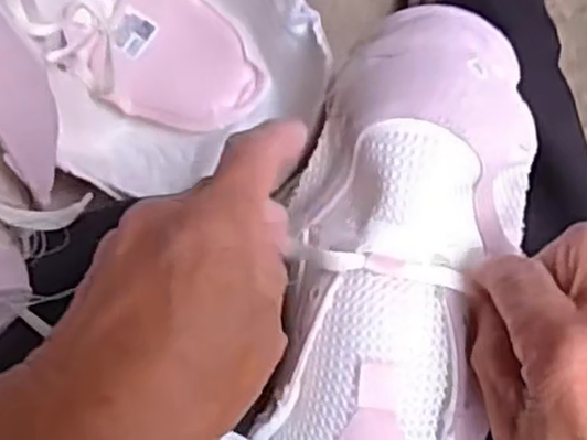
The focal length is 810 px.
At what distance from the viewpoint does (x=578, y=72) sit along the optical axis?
72.6 cm

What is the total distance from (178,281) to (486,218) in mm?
149

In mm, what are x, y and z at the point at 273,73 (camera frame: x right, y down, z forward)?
(-11, -79, 450)

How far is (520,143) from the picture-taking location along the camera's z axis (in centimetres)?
32.4

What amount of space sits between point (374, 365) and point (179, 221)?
4.15 inches

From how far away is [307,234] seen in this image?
0.353m

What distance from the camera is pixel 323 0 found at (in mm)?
708

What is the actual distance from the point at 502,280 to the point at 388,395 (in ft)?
0.216

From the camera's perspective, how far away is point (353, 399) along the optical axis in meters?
0.311

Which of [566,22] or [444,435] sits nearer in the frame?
[444,435]

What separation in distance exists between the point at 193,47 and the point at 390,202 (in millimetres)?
204

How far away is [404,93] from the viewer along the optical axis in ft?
1.056

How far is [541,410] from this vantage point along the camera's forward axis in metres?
0.260

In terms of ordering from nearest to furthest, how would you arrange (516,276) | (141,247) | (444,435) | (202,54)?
(141,247)
(516,276)
(444,435)
(202,54)

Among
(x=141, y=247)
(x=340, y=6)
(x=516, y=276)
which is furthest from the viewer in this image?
(x=340, y=6)

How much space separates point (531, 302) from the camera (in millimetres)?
272

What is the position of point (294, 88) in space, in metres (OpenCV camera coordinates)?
(0.001, -0.070, 0.440)

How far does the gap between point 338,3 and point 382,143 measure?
1.376 ft

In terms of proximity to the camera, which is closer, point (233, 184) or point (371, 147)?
point (233, 184)

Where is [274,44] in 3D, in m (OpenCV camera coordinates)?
(-0.010, -0.093, 0.442)

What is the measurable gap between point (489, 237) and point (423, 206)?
4.3cm

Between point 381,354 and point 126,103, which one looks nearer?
point 381,354

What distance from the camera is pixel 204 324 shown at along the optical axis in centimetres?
23.6
